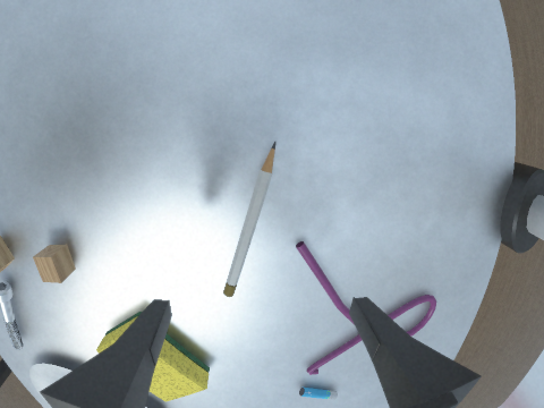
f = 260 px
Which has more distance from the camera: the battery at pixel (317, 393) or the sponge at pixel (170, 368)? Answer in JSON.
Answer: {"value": "battery"}
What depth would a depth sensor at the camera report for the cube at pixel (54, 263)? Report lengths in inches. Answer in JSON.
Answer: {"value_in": 5.6}
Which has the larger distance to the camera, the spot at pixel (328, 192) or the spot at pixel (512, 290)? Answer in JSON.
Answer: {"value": "spot at pixel (512, 290)"}
